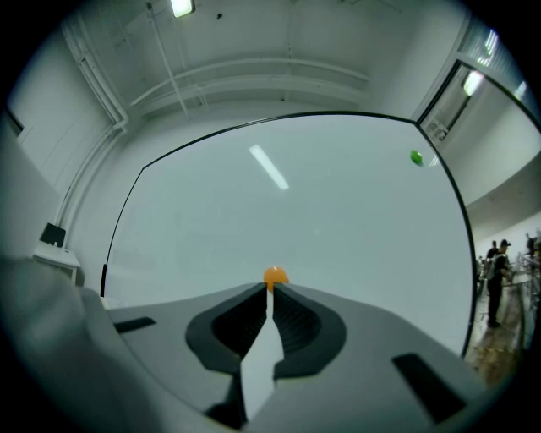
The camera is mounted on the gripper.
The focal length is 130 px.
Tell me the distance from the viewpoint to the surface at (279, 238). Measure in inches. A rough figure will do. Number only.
7
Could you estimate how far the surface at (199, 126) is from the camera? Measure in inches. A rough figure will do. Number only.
49
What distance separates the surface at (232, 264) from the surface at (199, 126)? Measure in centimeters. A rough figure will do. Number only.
181
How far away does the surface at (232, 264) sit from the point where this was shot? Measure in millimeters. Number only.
175
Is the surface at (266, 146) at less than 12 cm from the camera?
No.
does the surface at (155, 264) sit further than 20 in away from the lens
No.
